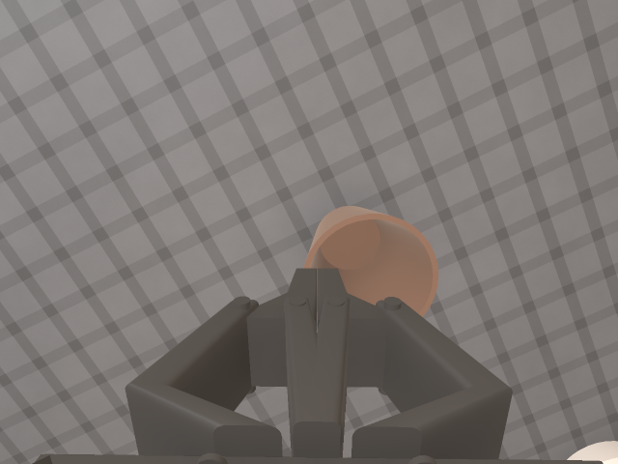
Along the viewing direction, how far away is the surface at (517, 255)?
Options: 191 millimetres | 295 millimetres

295 millimetres

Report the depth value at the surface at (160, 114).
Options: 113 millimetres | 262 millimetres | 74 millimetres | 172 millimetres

262 millimetres

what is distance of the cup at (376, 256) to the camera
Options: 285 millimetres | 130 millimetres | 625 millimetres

285 millimetres

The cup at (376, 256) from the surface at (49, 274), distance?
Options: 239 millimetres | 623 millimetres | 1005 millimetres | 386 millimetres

239 millimetres

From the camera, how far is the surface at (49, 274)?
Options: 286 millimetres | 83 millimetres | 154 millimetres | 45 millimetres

286 millimetres

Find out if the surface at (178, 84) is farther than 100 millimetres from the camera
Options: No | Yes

Yes

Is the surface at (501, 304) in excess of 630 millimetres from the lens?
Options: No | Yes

No

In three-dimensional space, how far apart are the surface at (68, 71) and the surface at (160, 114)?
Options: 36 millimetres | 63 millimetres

63 millimetres

